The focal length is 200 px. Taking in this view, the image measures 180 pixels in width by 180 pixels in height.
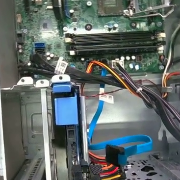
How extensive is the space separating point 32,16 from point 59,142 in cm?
23.0

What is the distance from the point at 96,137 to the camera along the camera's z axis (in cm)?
34.6

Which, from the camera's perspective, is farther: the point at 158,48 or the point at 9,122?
the point at 158,48

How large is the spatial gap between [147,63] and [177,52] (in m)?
0.059

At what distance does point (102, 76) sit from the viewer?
281 mm

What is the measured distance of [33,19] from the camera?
1.061 ft

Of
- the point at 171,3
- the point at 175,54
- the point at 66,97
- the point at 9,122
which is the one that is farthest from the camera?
the point at 175,54

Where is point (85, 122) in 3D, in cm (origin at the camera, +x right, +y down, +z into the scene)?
(-0.5, 3.4, 19.7)

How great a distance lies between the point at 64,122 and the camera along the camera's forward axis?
0.184 m

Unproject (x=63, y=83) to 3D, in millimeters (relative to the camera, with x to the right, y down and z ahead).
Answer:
(-26, -6, 187)

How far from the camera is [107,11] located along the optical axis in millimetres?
333

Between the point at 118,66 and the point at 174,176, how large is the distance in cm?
16.9

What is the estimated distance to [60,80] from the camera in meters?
0.184

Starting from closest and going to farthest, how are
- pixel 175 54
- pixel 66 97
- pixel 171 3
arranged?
pixel 66 97, pixel 171 3, pixel 175 54

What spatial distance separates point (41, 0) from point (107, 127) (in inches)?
9.51

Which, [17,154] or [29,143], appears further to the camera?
[29,143]

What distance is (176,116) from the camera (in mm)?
253

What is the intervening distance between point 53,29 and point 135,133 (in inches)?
9.10

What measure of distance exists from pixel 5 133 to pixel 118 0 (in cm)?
27.5

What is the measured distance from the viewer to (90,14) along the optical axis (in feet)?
1.090

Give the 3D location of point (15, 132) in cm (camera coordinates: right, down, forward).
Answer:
(-11.0, 6.2, 27.4)

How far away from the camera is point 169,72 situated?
34.4cm
